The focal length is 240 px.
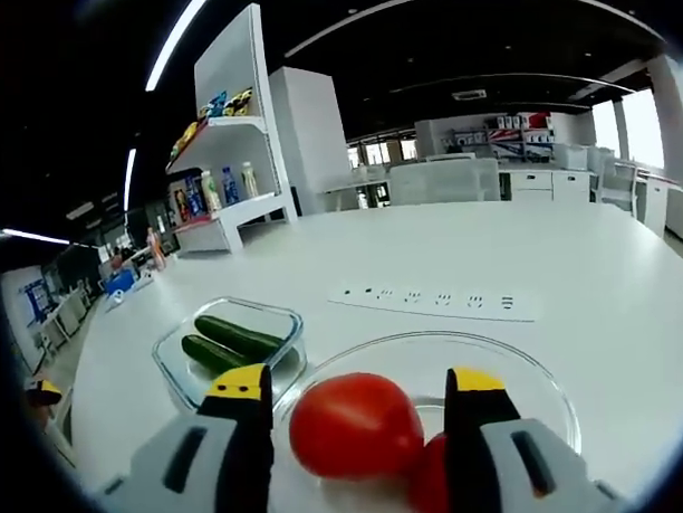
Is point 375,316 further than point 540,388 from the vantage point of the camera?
Yes

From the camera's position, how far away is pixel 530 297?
0.22 meters

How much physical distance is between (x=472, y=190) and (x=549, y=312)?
2.254ft

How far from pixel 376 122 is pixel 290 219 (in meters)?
6.04

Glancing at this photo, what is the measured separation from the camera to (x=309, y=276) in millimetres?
463

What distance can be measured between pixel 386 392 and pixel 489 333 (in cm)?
16.5

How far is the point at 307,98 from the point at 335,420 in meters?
3.36

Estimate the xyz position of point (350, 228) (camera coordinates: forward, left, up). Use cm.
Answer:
(72.8, -2.9, 8.7)

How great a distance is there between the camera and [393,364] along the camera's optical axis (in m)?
0.21

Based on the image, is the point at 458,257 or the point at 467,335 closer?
the point at 467,335

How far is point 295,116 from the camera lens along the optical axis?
97.59 inches

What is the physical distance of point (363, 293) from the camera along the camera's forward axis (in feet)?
1.16

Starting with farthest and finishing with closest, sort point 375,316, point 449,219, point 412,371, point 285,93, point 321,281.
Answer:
1. point 285,93
2. point 449,219
3. point 321,281
4. point 375,316
5. point 412,371

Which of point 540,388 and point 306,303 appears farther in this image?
point 306,303

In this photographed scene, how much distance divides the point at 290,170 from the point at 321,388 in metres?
3.00

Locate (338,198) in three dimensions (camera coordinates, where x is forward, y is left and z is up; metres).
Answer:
(3.171, 0.043, 0.797)

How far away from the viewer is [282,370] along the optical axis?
8.69 inches

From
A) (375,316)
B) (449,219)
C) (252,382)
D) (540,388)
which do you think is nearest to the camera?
(252,382)

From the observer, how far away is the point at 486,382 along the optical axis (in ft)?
0.25

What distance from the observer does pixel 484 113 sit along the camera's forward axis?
4.82 meters

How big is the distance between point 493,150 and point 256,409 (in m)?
7.38

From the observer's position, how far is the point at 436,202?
84.9cm

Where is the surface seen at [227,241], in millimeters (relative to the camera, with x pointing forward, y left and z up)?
(838, 445, 56)
